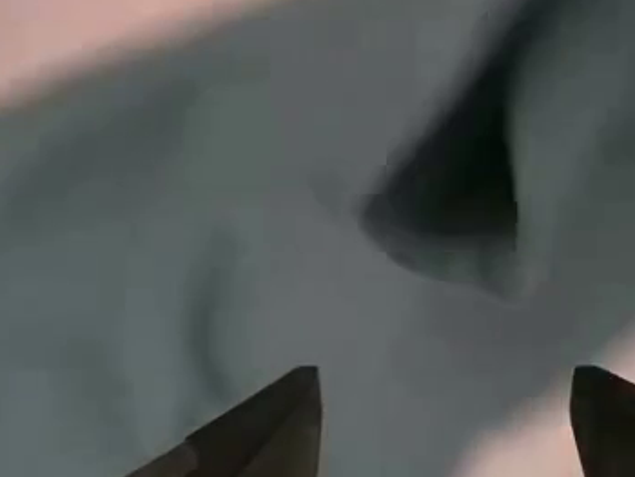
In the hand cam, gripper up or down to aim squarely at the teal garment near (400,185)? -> Up
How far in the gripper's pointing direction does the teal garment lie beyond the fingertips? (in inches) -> 6.1 inches
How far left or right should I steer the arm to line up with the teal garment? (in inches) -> 0.3 inches left
